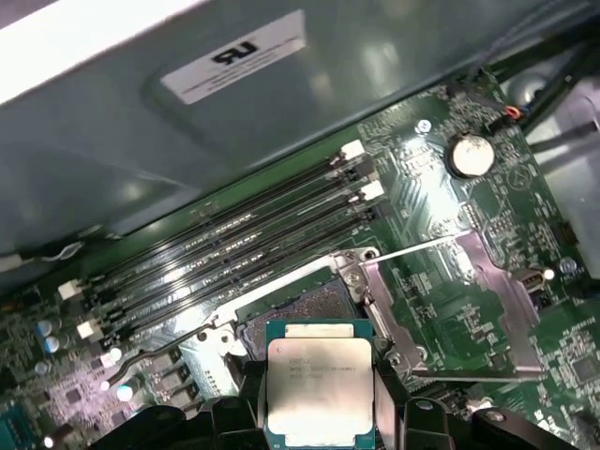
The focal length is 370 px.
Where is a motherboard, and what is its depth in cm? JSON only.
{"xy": [415, 222], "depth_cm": 18.6}
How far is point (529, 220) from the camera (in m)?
0.186
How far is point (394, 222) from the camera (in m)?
0.186
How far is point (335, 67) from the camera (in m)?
0.107
